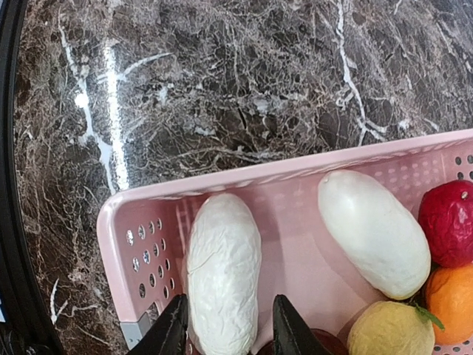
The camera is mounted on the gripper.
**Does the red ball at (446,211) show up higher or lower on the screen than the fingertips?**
higher

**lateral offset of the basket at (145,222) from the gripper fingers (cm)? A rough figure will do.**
5 left

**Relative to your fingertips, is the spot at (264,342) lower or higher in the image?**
lower

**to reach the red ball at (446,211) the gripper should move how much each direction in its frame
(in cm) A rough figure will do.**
16 right / 1 up / 5 forward

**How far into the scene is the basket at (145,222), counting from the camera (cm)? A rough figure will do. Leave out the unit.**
14

